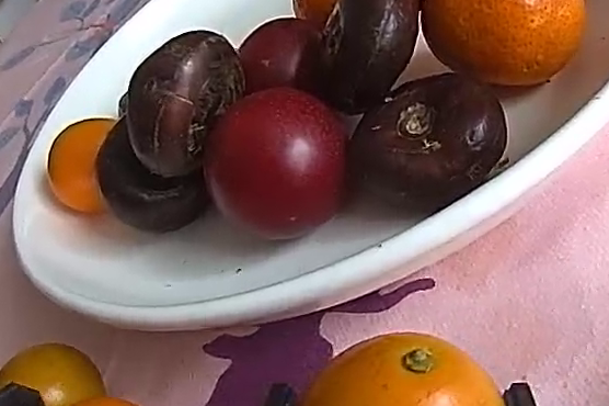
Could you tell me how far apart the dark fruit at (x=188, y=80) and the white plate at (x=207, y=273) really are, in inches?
2.3 in

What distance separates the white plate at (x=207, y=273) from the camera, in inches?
7.6 in

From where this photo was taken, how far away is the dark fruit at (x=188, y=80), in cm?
17.0 cm

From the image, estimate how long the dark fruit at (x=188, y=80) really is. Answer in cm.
4.1 cm

